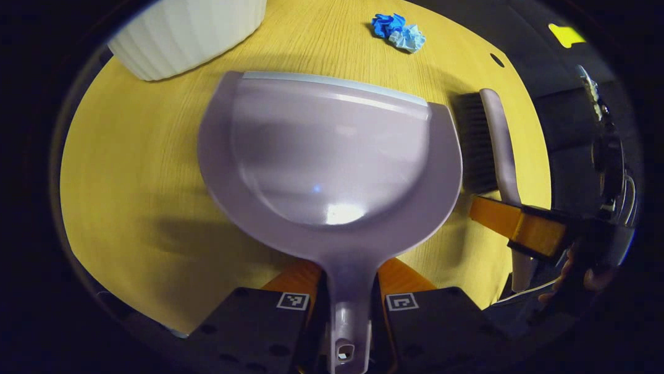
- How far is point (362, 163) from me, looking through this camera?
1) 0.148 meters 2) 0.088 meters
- 1
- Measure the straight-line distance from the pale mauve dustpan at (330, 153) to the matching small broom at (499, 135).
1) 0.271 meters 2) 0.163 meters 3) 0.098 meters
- 2
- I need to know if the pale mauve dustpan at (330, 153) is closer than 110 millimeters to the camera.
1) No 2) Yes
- 1
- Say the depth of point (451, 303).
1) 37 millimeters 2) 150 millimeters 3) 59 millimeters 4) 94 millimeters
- 3
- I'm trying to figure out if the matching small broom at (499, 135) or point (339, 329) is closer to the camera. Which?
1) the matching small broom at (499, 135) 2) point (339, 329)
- 2
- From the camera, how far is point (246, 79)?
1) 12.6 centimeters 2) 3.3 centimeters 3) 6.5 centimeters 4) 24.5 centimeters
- 1
